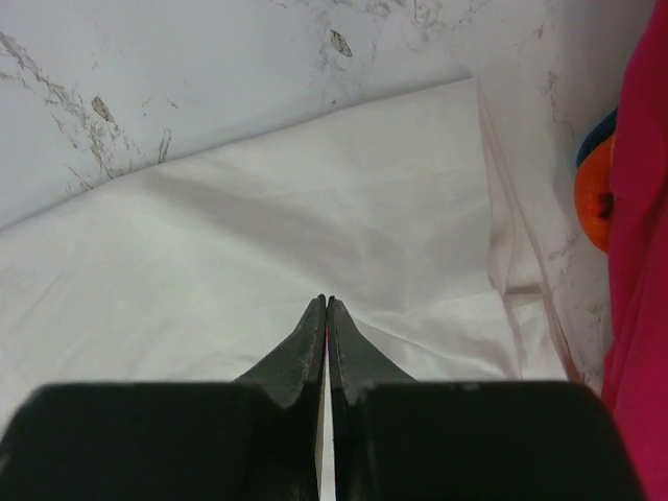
Could you estimate how far the spot at pixel (499,91) is from the camera in centimetres? -> 17.4
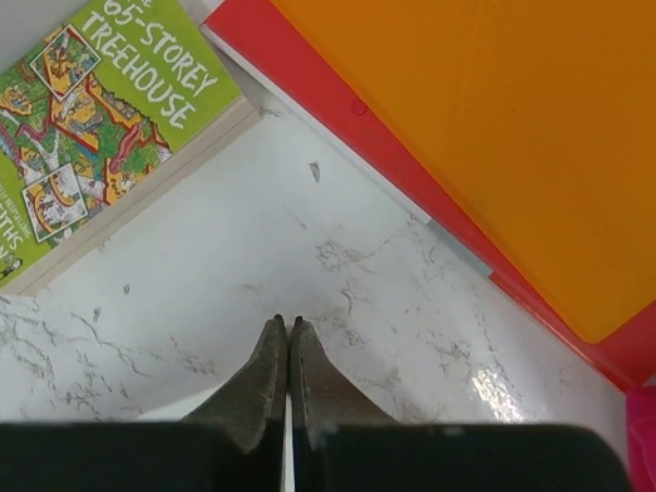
Could you estimate how far the spot at pixel (90,74) is from the camera in centimetres? -> 30.4
